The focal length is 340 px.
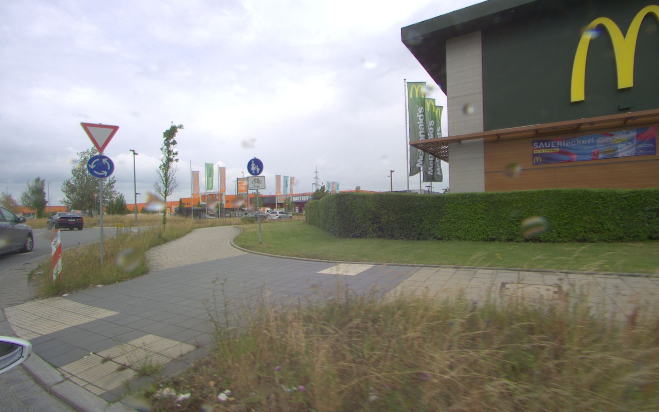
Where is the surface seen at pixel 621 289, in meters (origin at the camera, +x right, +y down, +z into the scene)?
(4.16, 1.06, 4.82)

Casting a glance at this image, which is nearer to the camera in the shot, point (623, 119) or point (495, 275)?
point (495, 275)

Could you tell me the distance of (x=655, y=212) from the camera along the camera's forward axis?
26.6 feet

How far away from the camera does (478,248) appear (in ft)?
29.8

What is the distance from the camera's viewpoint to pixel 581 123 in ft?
41.9

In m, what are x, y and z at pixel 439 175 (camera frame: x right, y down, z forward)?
(10.07, -3.22, 30.97)

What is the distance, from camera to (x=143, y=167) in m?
9.26

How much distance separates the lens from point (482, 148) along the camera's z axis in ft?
50.8

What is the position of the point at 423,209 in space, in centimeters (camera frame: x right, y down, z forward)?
(307, -10, 1105)

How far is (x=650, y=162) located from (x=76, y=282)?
1812cm

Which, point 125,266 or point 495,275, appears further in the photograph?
point 125,266

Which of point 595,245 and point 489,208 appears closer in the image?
point 595,245

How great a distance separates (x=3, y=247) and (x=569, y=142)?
19997 mm

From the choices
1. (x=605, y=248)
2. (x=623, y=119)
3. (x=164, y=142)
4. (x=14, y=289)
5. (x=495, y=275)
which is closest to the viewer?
(x=495, y=275)

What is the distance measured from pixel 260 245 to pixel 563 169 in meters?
12.6

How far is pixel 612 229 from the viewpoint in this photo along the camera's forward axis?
843 centimetres

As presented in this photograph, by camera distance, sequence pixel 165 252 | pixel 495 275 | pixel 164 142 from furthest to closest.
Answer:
pixel 164 142
pixel 165 252
pixel 495 275

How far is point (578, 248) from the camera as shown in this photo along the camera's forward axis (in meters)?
8.22

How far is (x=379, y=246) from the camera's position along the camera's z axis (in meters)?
10.3

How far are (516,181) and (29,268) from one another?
1715 cm

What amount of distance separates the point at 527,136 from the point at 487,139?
1.58 metres

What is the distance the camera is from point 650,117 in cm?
1231

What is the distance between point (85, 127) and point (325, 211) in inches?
389
